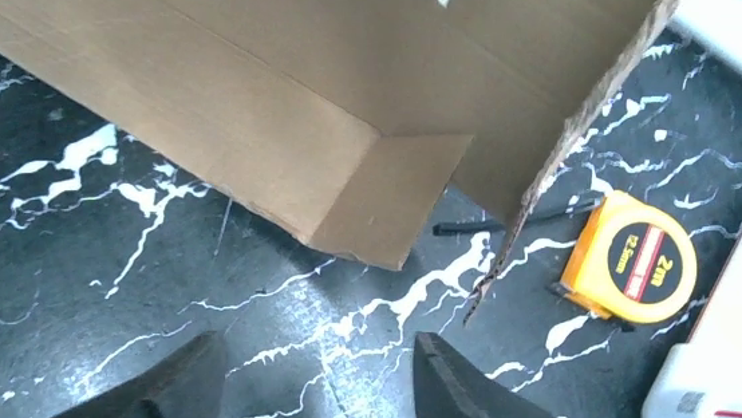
**Question:** If the camera pans steadily, which direction, left or right, makes the yellow tape measure drop out of view soonest?
**Answer:** Left.

**Question:** If the yellow tape measure were shoved to the right across the picture, would it head toward the middle or the edge?
**Answer:** The edge.

